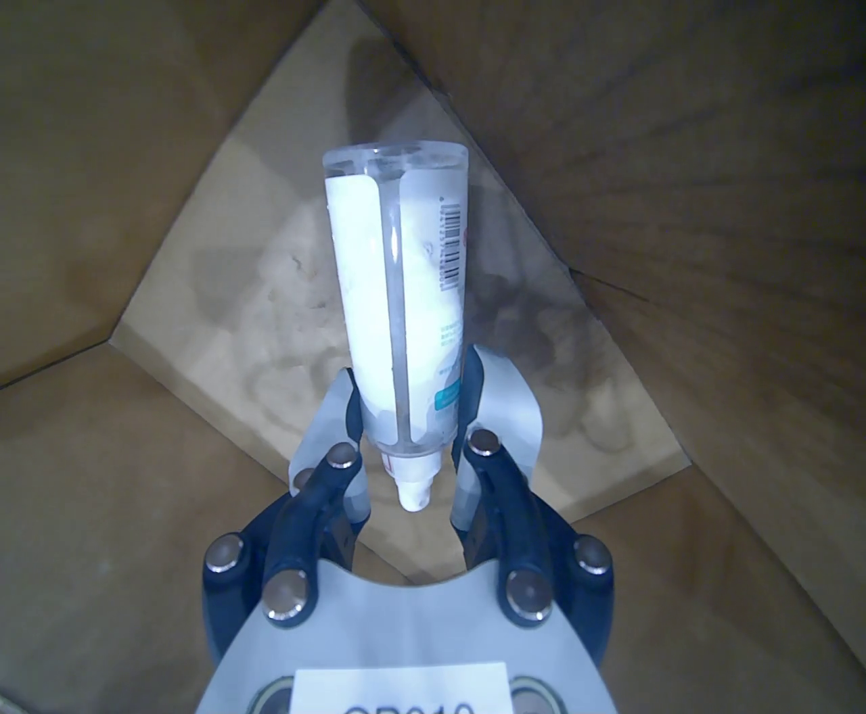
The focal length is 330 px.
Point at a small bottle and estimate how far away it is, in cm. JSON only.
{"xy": [395, 201], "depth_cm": 7.6}
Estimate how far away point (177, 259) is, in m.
0.166
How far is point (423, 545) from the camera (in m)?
0.244
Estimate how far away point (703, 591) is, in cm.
15.5
